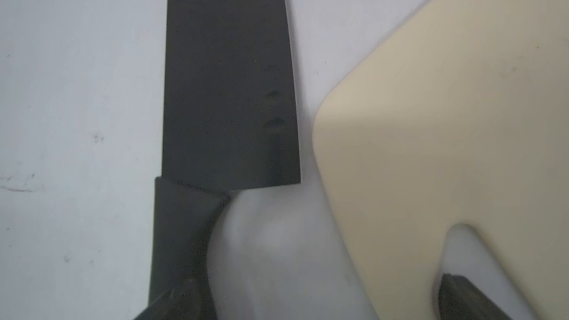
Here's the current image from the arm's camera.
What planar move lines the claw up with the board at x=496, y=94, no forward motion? right by 75 mm and up by 54 mm
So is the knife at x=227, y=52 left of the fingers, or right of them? left
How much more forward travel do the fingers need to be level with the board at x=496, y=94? 35 mm
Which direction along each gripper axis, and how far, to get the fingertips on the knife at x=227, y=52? left by 33 mm, up by 61 mm and forward by 70 mm
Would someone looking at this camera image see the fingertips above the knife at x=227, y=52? no
